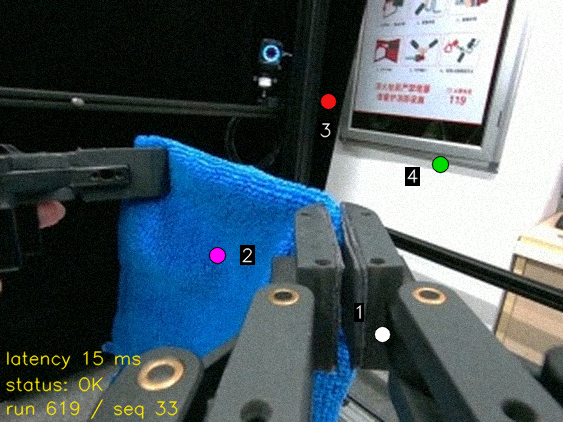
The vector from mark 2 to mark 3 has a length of one hundred twenty-five centimetres.
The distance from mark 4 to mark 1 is one hundred twenty-eight centimetres.
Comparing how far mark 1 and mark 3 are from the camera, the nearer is mark 1.
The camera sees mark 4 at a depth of one hundred twenty-four centimetres.
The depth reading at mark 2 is nineteen centimetres.
